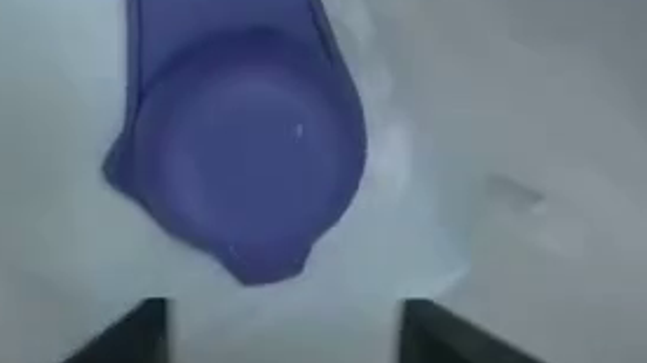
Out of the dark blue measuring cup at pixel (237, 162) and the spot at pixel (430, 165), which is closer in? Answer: the dark blue measuring cup at pixel (237, 162)
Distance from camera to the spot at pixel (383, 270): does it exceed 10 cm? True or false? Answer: true
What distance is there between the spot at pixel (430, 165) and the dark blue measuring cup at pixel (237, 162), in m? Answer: approximately 0.056 m
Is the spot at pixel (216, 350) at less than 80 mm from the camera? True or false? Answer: false
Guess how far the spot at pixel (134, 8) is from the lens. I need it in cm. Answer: approximately 15.9 cm
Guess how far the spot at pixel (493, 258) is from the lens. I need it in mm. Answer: approximately 202 mm
